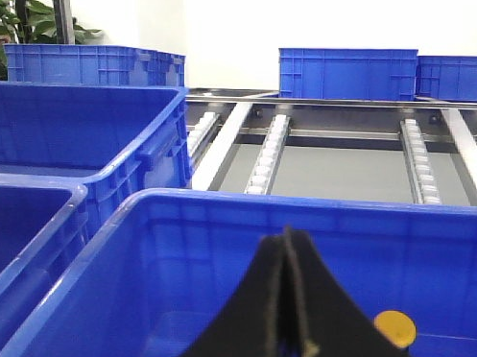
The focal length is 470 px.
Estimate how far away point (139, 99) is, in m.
0.81
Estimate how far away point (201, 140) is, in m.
1.03
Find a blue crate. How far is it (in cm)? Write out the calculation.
Pixel: (313, 73)
Edge pixels: (280, 73), (414, 75)
Size in pixels = sqrt((414 - 280)**2 + (75 - 73)**2) = 134 px
True size ~ 42.1 cm
Depth = focal length * true size / size in pixels = 470 * 42.1 / 134 = 147.7 cm
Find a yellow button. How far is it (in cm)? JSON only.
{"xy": [394, 323], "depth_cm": 43.6}
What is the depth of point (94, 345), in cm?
40.7
